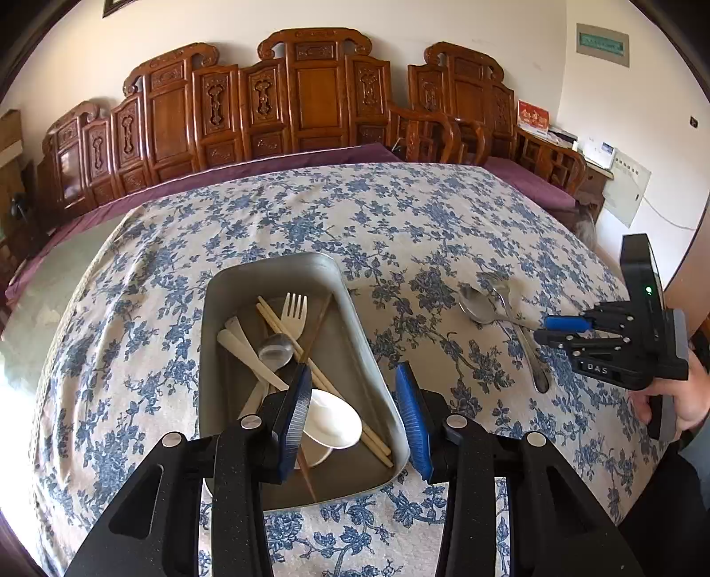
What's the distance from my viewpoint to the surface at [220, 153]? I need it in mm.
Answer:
995mm
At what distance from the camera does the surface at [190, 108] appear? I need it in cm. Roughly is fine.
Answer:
83cm
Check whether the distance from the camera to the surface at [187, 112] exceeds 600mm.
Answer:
Yes
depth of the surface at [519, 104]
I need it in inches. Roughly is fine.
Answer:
44in
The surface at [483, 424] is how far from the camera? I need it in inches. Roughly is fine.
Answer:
8in
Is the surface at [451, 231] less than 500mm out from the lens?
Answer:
Yes
